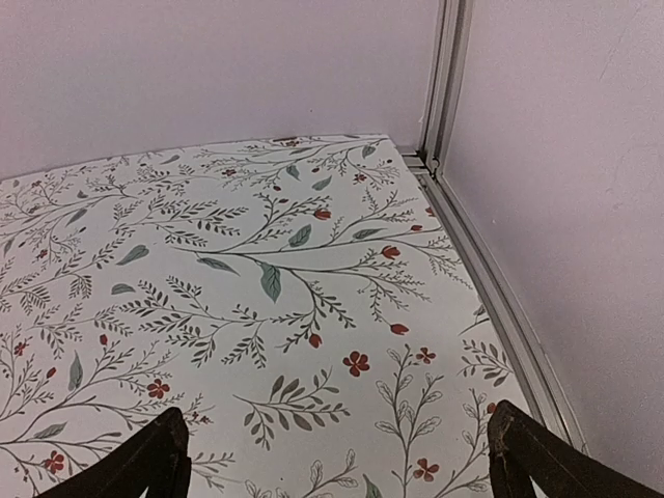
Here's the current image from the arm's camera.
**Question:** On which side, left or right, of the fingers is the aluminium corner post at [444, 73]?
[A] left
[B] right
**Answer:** [B] right

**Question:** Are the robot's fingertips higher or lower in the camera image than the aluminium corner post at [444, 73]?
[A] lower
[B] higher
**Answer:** [A] lower

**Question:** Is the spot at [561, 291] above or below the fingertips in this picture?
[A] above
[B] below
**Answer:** [A] above

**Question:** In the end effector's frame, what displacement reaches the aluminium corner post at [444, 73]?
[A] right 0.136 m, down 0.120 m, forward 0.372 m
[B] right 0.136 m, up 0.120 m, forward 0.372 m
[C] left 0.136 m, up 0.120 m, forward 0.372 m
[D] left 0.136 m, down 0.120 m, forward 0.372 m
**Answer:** [B] right 0.136 m, up 0.120 m, forward 0.372 m

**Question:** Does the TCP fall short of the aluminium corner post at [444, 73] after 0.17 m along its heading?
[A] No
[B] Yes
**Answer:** [B] Yes

